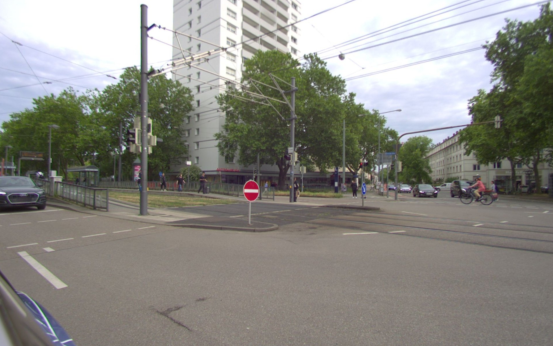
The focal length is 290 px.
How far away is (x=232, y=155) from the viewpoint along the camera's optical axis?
1846 inches

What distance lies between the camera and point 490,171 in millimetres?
66155

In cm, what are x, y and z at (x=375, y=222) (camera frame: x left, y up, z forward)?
(-327, -158, 956)

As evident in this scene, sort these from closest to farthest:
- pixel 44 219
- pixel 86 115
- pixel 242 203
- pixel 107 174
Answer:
pixel 44 219
pixel 242 203
pixel 86 115
pixel 107 174

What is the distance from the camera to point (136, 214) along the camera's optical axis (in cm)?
1150

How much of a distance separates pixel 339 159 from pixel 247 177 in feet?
79.5

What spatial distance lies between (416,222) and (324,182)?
63087mm

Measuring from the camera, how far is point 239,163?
47124 millimetres

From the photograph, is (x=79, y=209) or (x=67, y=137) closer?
(x=79, y=209)

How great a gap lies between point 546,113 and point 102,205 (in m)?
34.8

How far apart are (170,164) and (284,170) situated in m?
25.4

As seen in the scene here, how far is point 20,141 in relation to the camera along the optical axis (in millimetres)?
63659

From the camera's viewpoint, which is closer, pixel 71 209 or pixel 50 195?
pixel 71 209

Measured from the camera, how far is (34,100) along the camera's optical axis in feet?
171

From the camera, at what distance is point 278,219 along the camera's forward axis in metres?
10.3

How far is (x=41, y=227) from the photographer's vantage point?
337 inches

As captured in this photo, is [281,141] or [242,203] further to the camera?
[281,141]

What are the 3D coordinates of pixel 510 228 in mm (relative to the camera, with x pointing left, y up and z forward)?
(-6811, -1573, 8503)

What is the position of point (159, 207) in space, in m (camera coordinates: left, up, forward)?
(6.20, -1.77, 15.15)

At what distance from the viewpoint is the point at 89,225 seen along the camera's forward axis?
8972 millimetres

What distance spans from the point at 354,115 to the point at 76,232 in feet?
131

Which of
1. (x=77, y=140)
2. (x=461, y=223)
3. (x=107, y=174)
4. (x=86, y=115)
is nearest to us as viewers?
(x=461, y=223)

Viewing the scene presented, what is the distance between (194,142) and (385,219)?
169ft
